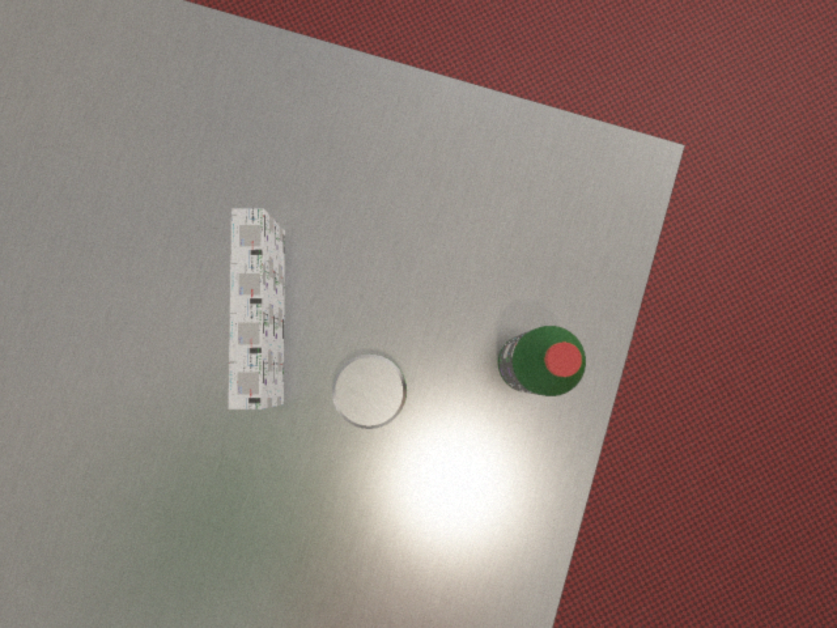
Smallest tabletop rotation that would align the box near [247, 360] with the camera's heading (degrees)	1 deg
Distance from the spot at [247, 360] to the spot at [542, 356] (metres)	0.30 meters
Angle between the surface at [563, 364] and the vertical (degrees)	90 deg
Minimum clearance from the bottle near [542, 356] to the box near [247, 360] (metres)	0.25 meters
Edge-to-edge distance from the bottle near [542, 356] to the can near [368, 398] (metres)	0.11 meters
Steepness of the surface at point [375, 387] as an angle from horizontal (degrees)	0 deg
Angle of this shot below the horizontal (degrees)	85 deg
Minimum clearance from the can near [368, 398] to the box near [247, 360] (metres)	0.06 meters
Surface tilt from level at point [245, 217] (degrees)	0 deg
